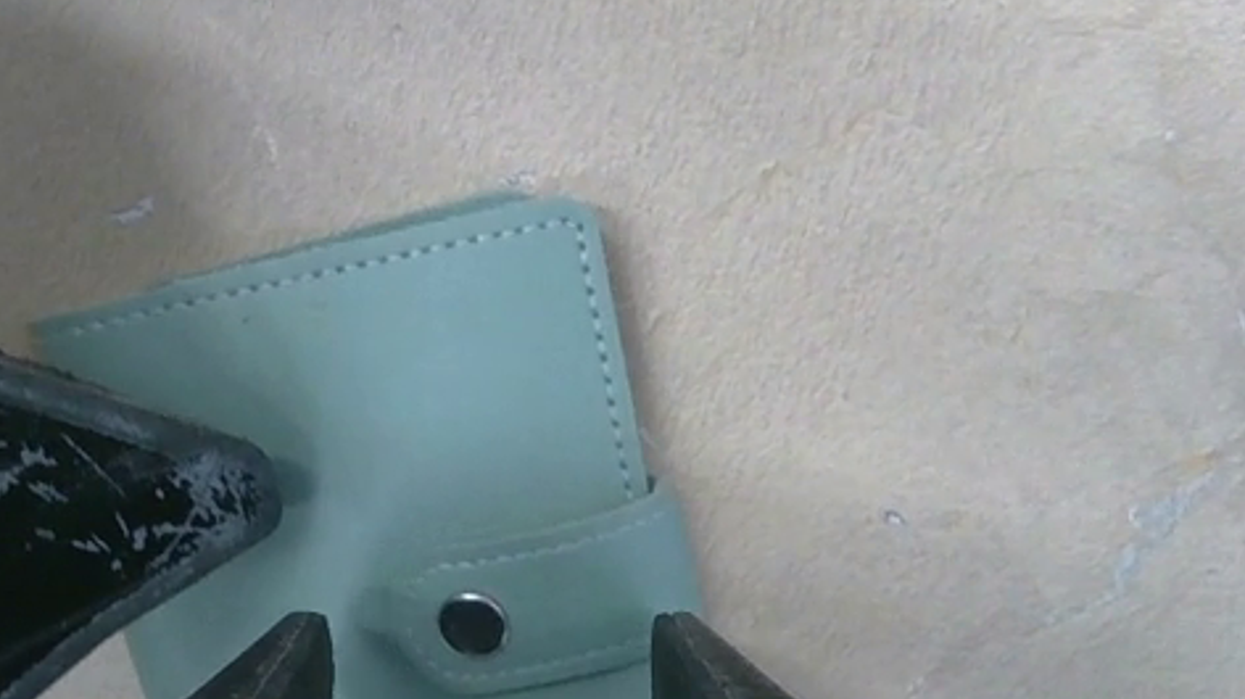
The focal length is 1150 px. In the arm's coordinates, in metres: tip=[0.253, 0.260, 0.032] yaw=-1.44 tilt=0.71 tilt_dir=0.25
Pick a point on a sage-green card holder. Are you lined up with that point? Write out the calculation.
Sage-green card holder: pixel (399, 349)
Going straight down, the gripper lands at: (497, 617)
Gap right in the picture: about -0.013 m
Gap up in the picture: about 0.036 m
Picture right, in the arm's axes = (cos(yaw), sin(yaw)) = (cos(-1.44), sin(-1.44)) = (0.130, -0.991)
Picture up, in the arm's axes = (-sin(yaw), cos(yaw)) = (0.991, 0.130)
Move = gap right * picture right + gap up * picture up = -0.013 * (0.130, -0.991) + 0.036 * (0.991, 0.130) = (0.034, 0.018) m
New position = tip + move = (0.253, 0.260) + (0.034, 0.018) = (0.287, 0.278) m
Distance to move = sqrt(0.034^2 + 0.018^2) = 0.038 m
Lined up (within 0.02 m)? 0.038 >= 0.02, so no
